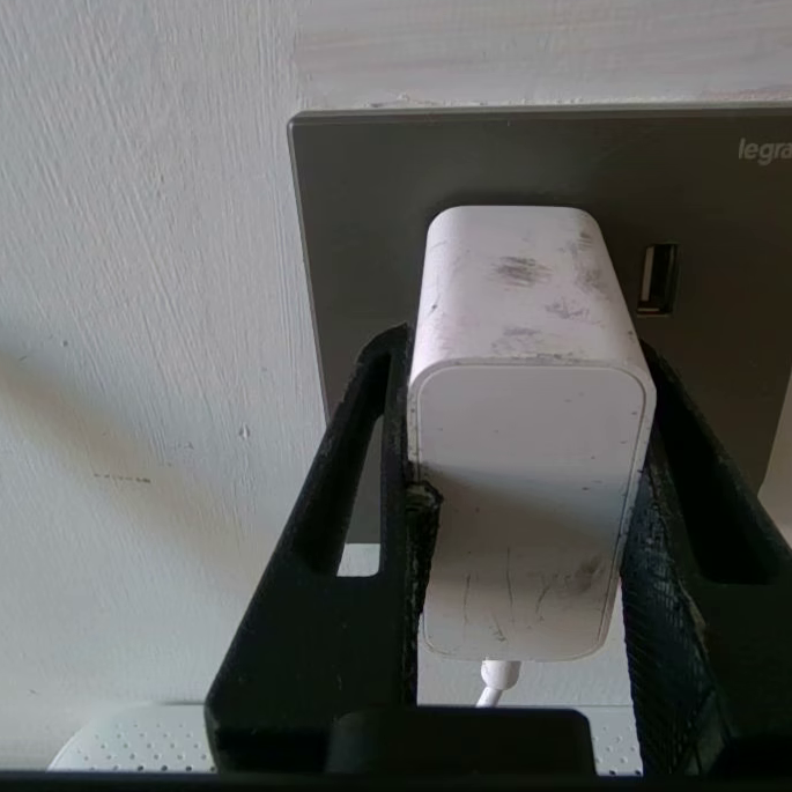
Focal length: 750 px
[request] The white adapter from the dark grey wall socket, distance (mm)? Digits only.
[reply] 53
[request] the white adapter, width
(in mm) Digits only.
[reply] 27
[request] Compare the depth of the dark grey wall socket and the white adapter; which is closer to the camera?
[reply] white adapter
